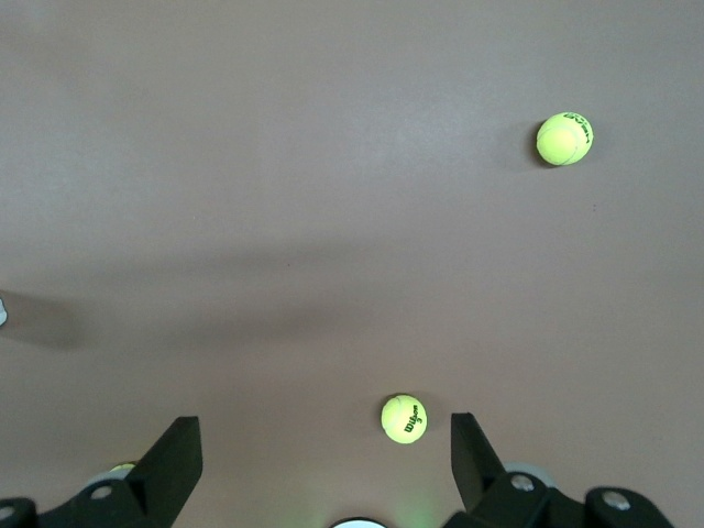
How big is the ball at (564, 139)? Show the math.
Actual span ≈ 6.4 cm
Opposite edges: (546, 121), (582, 156)
Apparent span = √((582 - 546)² + (156 - 121)²) = 50 px
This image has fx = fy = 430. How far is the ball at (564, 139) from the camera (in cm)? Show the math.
Distance from the camera = focal length × actual span / apparent span = 430 × 6.4 / 50 = 55.0 cm
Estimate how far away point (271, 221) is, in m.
0.618
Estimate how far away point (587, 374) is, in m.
0.654
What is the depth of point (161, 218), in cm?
62.0
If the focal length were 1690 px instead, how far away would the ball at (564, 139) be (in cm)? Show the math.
Distance from the camera = focal length × actual span / apparent span = 1690 × 6.4 / 50 = 216.3 cm
